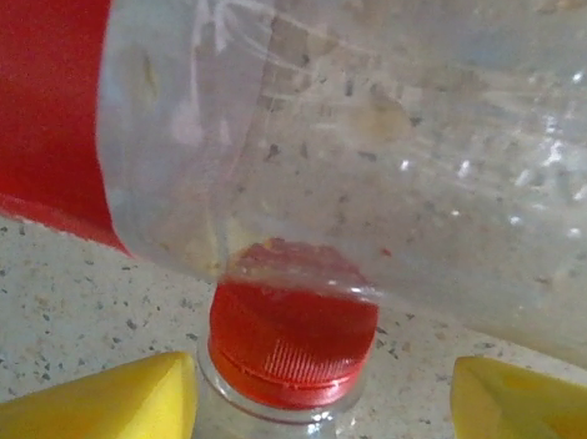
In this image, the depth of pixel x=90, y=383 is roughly 7.9 cm.
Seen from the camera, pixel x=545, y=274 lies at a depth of 10.8 cm.
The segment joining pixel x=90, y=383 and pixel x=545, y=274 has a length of 9.4 cm.
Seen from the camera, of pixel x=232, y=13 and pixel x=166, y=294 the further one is pixel x=166, y=294.
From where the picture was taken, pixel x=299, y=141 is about 10.8 cm away.
